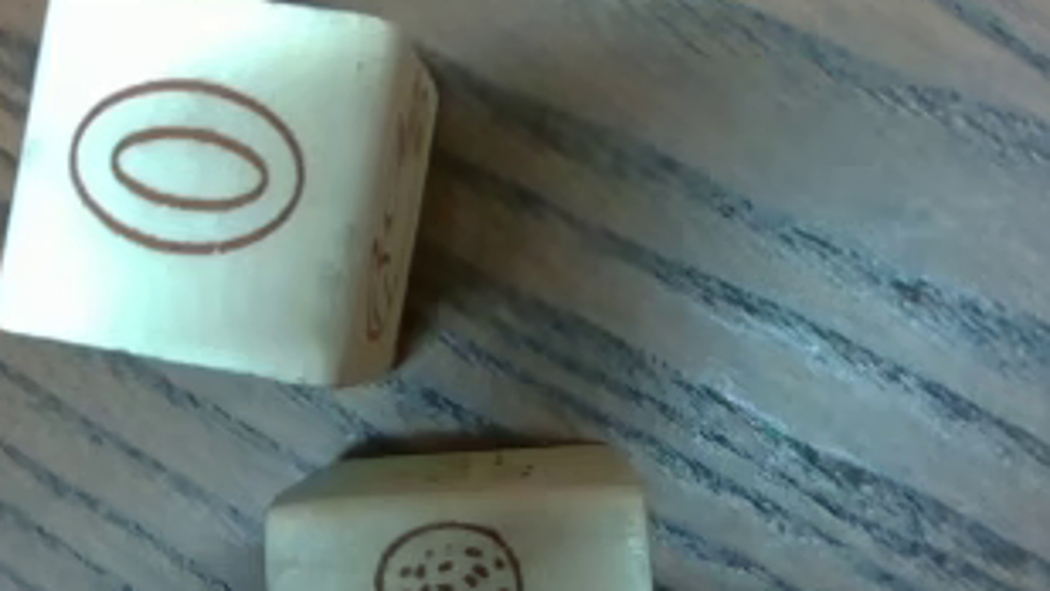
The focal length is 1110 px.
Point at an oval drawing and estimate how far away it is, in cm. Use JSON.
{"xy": [185, 219], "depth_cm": 8.8}
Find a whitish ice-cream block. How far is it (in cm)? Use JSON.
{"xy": [457, 562], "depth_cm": 8.4}
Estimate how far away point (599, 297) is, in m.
0.115
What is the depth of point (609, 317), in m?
0.115
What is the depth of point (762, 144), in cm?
11.4
